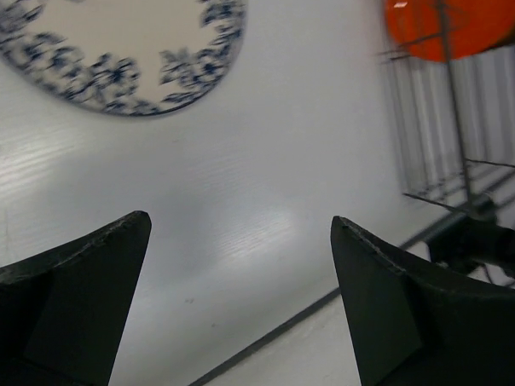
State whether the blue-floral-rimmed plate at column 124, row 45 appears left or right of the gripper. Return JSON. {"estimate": "left"}
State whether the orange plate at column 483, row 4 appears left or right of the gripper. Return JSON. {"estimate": "right"}
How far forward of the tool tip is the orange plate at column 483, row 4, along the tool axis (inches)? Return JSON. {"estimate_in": 12.6}
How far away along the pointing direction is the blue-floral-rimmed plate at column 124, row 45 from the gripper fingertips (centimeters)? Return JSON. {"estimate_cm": 17.3}
